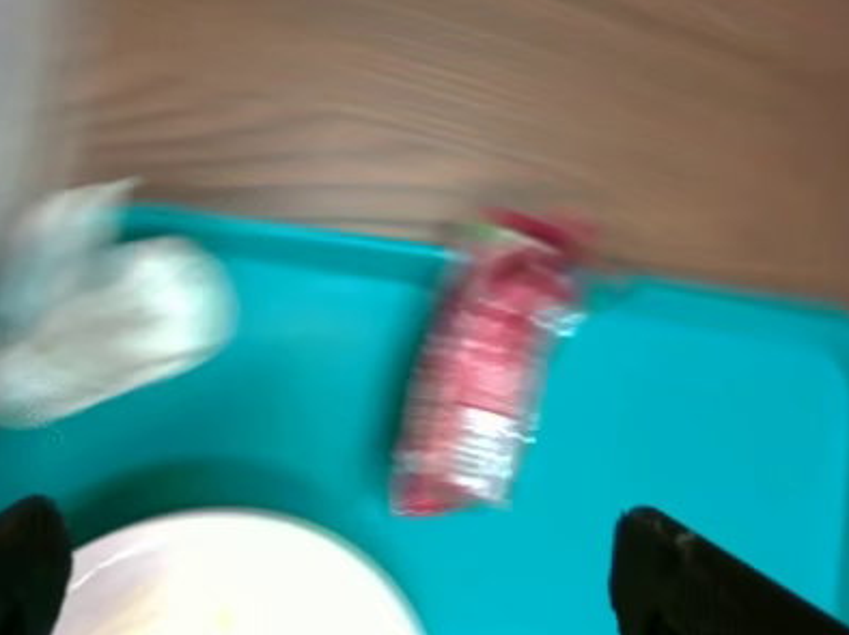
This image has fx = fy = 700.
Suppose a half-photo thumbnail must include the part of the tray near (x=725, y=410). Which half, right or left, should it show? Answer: right
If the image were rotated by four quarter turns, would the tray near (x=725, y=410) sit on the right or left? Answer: right
